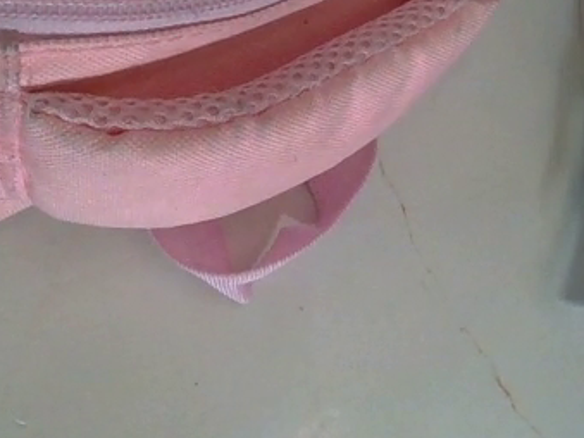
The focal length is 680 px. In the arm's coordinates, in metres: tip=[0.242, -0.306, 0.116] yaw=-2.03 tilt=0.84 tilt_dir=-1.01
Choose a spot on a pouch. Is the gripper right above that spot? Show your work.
Pouch: at (236, 140)
Going straight down, the gripper lands at: (109, 360)
Offset right in the image ~ 0.005 m
Offset up in the image ~ 0.045 m
Image right, in the arm's axes = (cos(yaw), sin(yaw)) = (cos(-2.03), sin(-2.03)) = (-0.443, -0.896)
Image up, in the arm's axes = (-sin(yaw), cos(yaw)) = (0.896, -0.443)
Move = offset right * image right + offset up * image up = 0.005 * (-0.443, -0.896) + 0.045 * (0.896, -0.443) = (0.038, -0.024) m
Goal = tip + move = (0.242, -0.306) + (0.038, -0.024) = (0.280, -0.330) m
Distance to move = sqrt(0.038**2 + (-0.024)**2) = 0.045 m
Lined up (within 0.02 m)? 0.045 >= 0.02, so no
